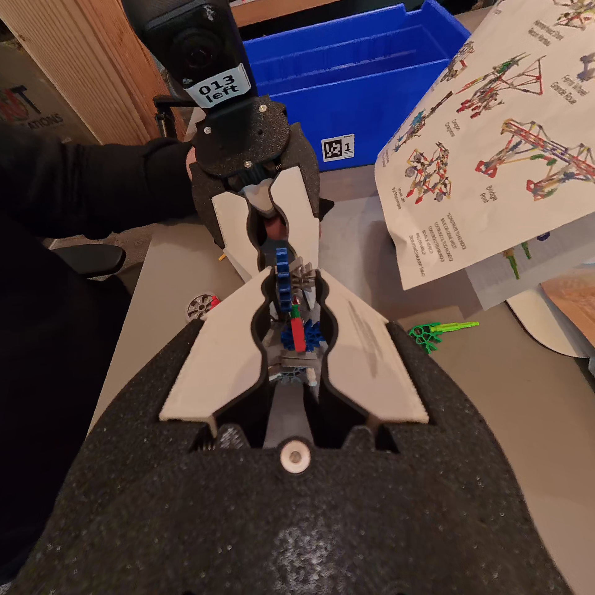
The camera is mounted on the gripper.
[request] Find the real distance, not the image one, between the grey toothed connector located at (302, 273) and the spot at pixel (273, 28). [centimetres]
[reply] 75.6
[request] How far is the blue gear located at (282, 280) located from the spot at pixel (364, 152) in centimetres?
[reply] 27.7
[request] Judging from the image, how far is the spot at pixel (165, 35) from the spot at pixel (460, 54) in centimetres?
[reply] 19.1
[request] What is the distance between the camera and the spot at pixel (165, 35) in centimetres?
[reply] 11.5
